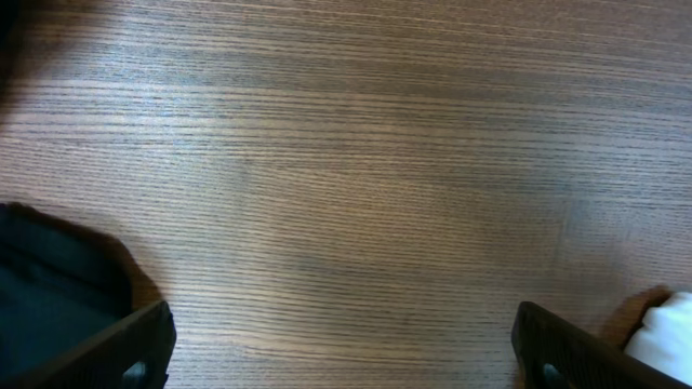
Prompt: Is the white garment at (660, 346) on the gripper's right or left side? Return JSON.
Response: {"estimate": "right"}

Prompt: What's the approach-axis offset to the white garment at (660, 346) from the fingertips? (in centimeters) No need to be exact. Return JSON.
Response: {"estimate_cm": 7}

